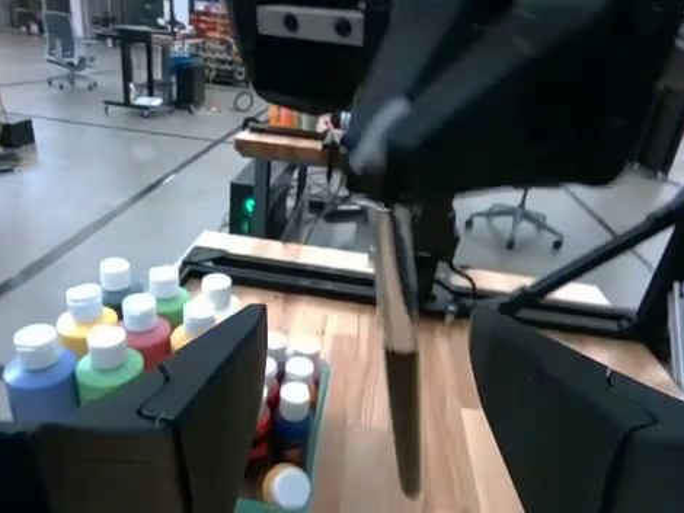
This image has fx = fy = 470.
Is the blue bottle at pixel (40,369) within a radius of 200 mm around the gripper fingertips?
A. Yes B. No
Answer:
B
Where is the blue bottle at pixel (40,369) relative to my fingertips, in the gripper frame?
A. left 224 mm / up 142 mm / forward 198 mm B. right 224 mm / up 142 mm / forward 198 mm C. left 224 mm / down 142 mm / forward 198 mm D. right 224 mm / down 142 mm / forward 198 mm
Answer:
C
